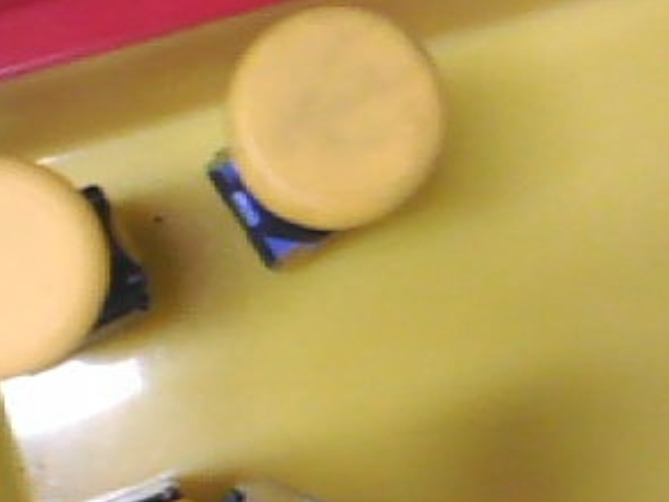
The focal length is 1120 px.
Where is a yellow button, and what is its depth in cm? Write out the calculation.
Location: (332, 99)
Endpoints: (335, 7), (335, 229)
Apparent size = 229 - 7 = 222 px
Physical size: about 3.8 cm
Depth = focal length * physical size / apparent size = 1120 * 3.8 / 222 = 19.2 cm
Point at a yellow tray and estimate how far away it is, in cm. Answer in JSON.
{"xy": [651, 366], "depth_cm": 26.8}
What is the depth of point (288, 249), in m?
0.247
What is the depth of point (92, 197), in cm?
22.7
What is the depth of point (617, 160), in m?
0.267
